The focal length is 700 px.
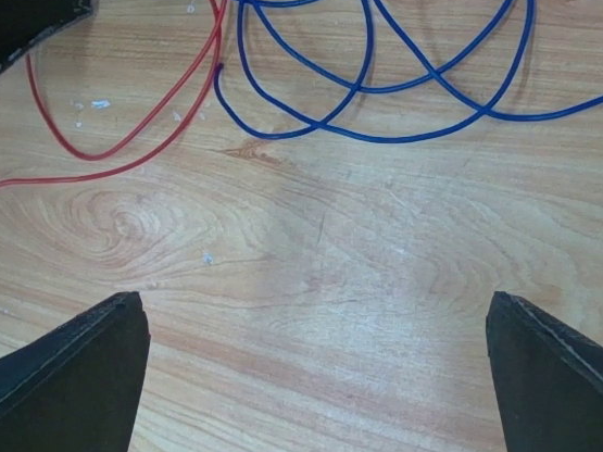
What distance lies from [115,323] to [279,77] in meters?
0.14

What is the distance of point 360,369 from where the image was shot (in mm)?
234

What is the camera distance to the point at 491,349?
0.15m

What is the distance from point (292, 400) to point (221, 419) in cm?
3.1

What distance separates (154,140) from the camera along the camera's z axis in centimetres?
27.1

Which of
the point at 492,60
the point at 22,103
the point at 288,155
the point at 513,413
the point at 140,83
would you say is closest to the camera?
the point at 513,413

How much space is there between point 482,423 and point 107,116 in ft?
0.60

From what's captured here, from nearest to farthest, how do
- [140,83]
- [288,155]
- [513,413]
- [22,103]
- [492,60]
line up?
[513,413] → [492,60] → [288,155] → [140,83] → [22,103]

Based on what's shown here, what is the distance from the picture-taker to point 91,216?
284 millimetres

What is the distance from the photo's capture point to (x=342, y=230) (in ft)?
0.78

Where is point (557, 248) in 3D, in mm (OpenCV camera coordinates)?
(76, 7, 206)

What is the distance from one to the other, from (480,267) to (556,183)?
3.4cm

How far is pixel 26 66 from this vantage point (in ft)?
0.99

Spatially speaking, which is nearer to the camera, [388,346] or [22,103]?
[388,346]

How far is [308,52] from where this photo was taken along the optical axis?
24.3cm

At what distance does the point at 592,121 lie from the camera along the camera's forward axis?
0.20 m

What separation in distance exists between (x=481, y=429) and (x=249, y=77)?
0.14 meters

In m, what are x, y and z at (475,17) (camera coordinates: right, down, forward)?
(0.054, -0.065, 0.218)

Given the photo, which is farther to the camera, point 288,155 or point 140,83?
point 140,83

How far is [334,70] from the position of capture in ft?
0.78

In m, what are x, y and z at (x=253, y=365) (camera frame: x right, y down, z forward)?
(-0.017, 0.050, 0.251)

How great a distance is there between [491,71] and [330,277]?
0.09 metres
